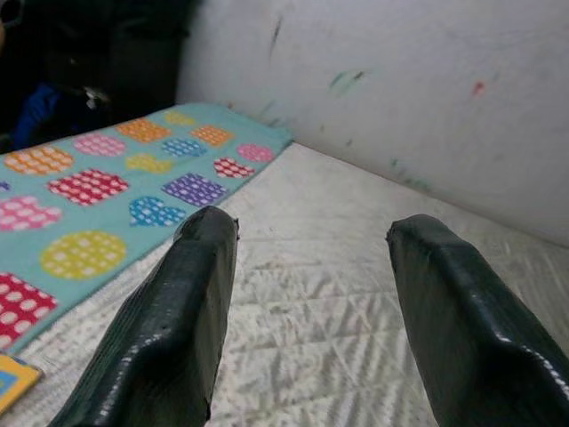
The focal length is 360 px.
the camera and the spot at pixel (x=482, y=95) less than 89 inches apart?
=> yes
Which is closer to where the photo was taken from, the spot at pixel (x=425, y=372) or the spot at pixel (x=154, y=204)?
=> the spot at pixel (x=425, y=372)
Looking at this photo, is the spot at pixel (x=297, y=390) farther from the camera than the spot at pixel (x=373, y=224)?
=> no
From this vantage point, how far off is the spot at pixel (x=309, y=269)?
=> 29.5 inches
How far into the scene is the spot at pixel (x=280, y=240), counting from the camera?
=> 32.0 inches
Quick check: how far is the spot at pixel (x=297, y=390) from the spot at pixel (x=309, y=269)?
=> 10.7 inches
